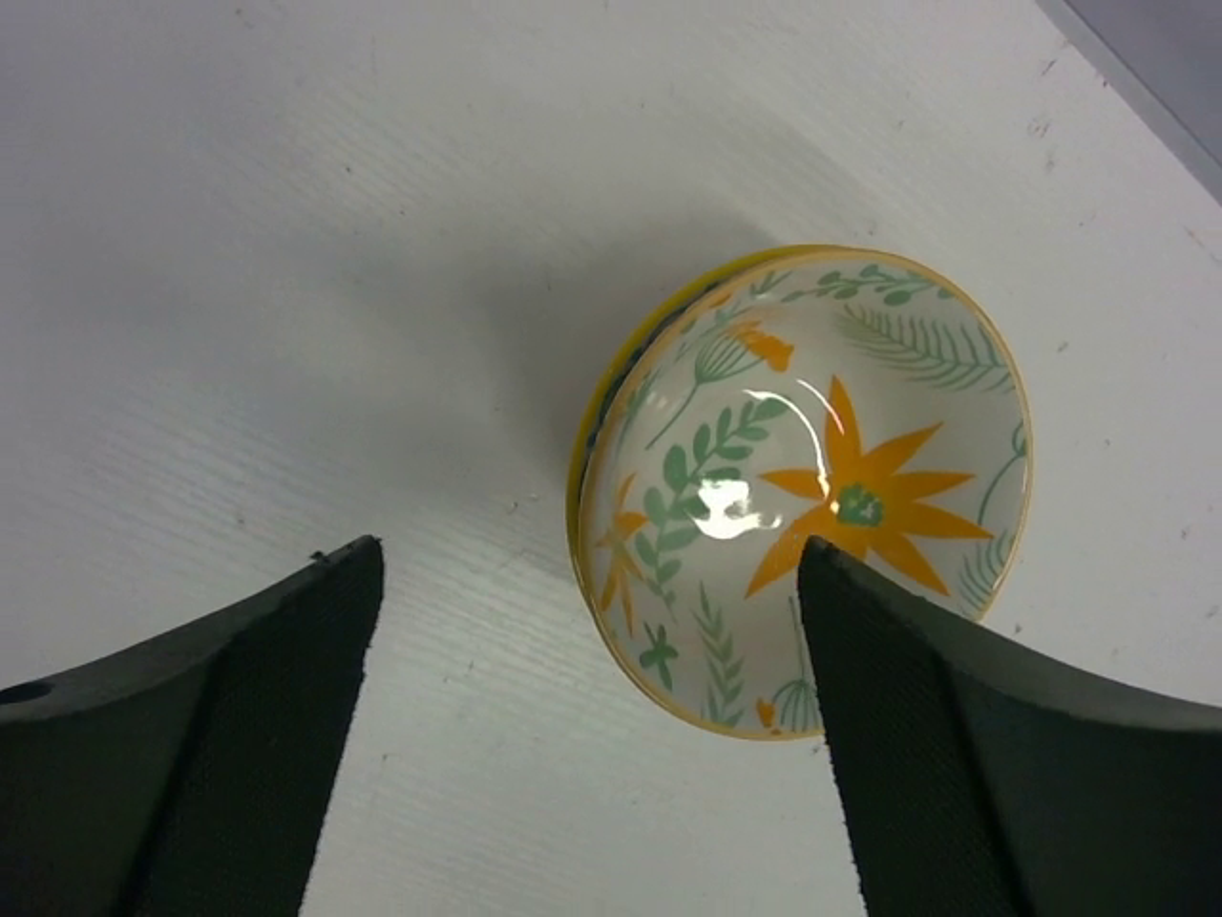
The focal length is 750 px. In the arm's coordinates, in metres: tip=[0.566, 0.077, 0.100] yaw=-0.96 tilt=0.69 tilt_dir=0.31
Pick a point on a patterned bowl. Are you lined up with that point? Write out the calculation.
Patterned bowl: at (821, 390)
Where the gripper would land, going straight down: (526, 495)
Gap right in the image ≈ 0.085 m
Gap up in the image ≈ 0.033 m
Image right, in the arm's axes = (cos(yaw), sin(yaw)) = (cos(-0.96), sin(-0.96)) = (0.574, -0.819)
Image up, in the arm's axes = (-sin(yaw), cos(yaw)) = (0.819, 0.574)
Move = gap right × image right + gap up × image up = 0.085 × (0.574, -0.819) + 0.033 × (0.819, 0.574) = (0.076, -0.051) m
New position = tip + move = (0.566, 0.077) + (0.076, -0.051) = (0.642, 0.026) m
Distance to move = √(0.076² + (-0.051)²) = 0.092 m
Lined up (within 0.02 m)? 0.092 ≥ 0.02, so no
